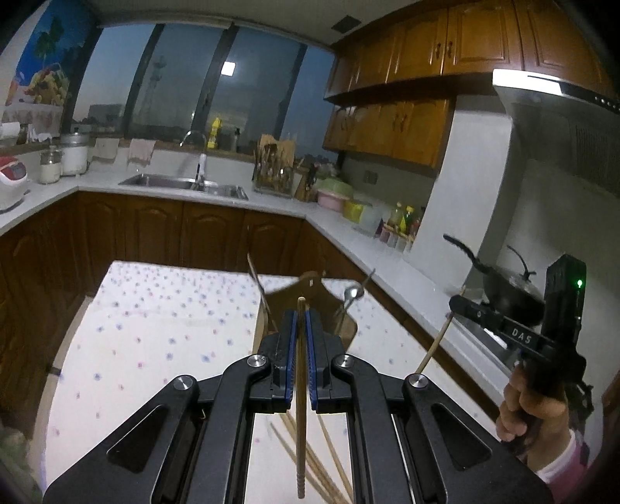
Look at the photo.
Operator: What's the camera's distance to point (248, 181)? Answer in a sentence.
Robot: The depth of point (248, 181) is 1.75 m.
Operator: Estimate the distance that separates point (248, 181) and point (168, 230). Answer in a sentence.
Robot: The distance of point (248, 181) from point (168, 230) is about 0.77 m.
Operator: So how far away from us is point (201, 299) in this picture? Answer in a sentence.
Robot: Measured from the camera, point (201, 299) is 0.52 m away.
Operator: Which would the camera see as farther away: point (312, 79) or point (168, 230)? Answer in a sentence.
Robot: Of point (312, 79) and point (168, 230), the one with the larger depth is point (312, 79).
